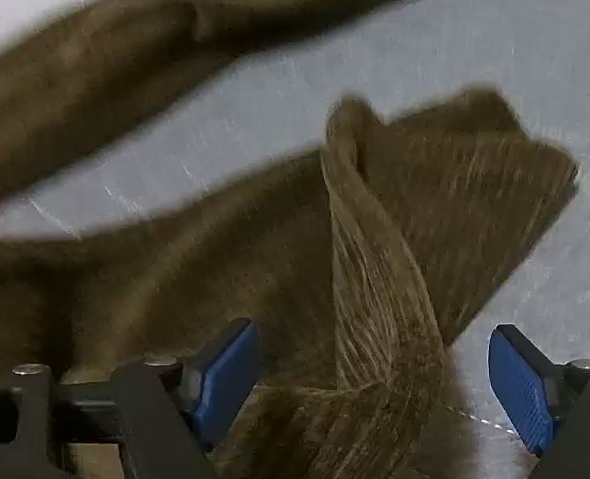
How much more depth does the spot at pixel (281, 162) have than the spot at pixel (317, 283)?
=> 4.6 cm
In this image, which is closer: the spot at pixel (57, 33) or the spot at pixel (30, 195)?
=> the spot at pixel (30, 195)
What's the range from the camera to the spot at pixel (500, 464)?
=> 20.6 cm
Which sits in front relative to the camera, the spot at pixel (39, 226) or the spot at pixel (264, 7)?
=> the spot at pixel (39, 226)
